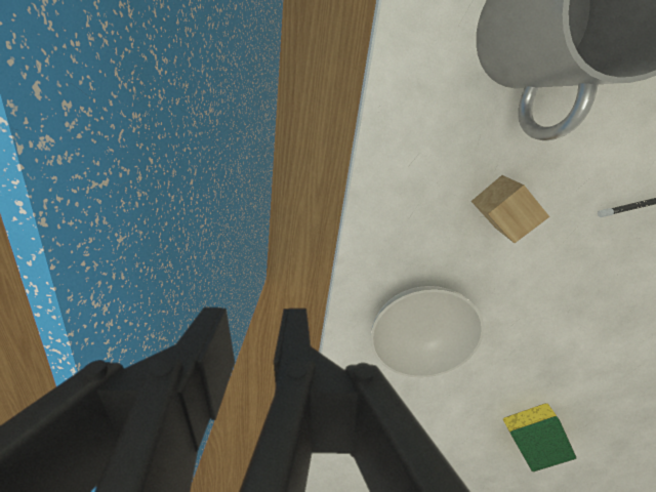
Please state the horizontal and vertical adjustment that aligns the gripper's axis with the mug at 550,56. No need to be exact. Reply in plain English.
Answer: 155 mm to the right and 86 mm up in the tool frame.
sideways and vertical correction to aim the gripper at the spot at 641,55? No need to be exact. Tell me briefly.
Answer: Move 219 mm to the right and 88 mm up.
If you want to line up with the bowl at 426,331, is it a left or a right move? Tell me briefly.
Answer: Should be right.
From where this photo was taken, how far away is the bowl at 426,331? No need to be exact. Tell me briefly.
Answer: Depth: 387 mm.
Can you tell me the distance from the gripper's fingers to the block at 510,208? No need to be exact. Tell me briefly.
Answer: roughly 268 mm
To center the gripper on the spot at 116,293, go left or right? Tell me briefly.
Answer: Confirmed: left.
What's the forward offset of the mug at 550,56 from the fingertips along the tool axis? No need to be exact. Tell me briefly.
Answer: 142 mm more.
